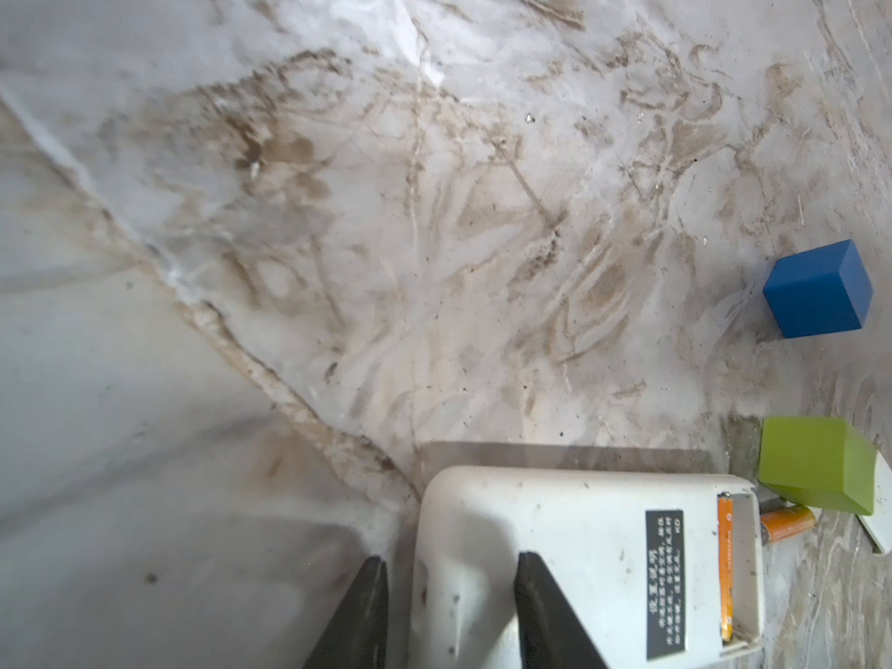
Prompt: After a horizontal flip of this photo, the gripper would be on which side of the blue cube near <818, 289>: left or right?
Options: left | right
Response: right

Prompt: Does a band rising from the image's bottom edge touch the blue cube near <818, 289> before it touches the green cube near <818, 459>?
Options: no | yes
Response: no

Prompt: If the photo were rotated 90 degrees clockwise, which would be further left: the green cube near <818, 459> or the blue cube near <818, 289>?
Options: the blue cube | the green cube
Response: the green cube

